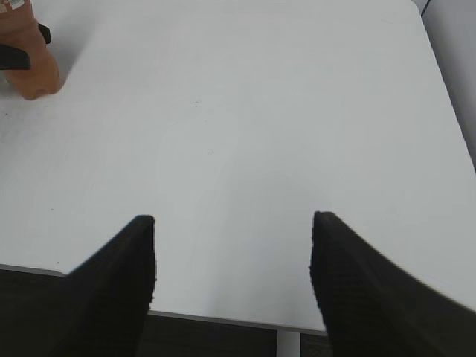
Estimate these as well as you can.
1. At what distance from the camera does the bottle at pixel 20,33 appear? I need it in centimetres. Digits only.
40.2
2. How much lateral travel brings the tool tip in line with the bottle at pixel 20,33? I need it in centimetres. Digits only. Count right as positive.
-22.9
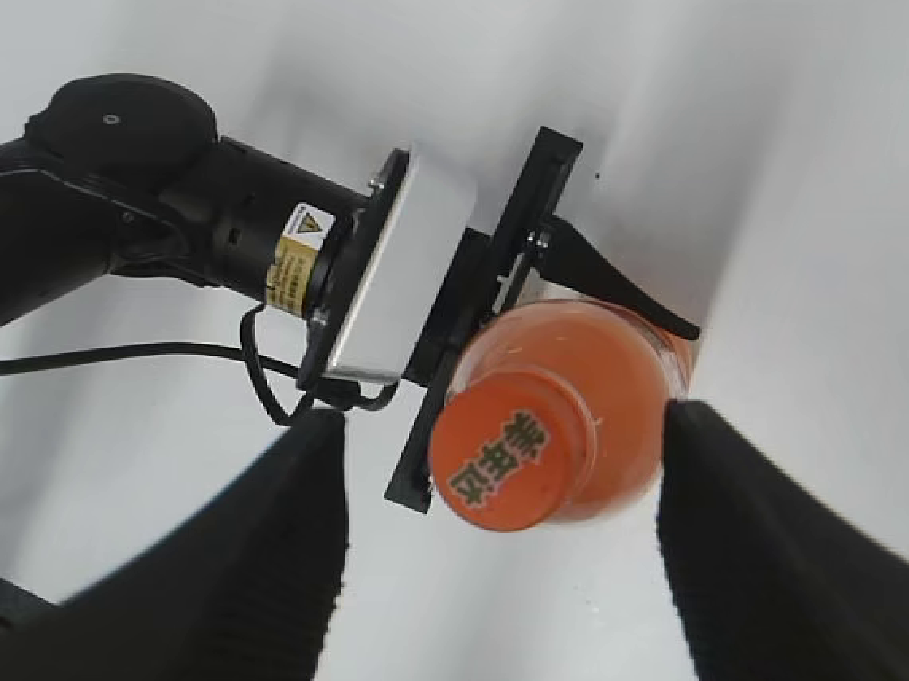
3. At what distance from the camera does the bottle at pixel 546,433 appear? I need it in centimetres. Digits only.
17.8
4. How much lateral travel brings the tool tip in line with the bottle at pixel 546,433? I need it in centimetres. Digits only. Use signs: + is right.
1.0
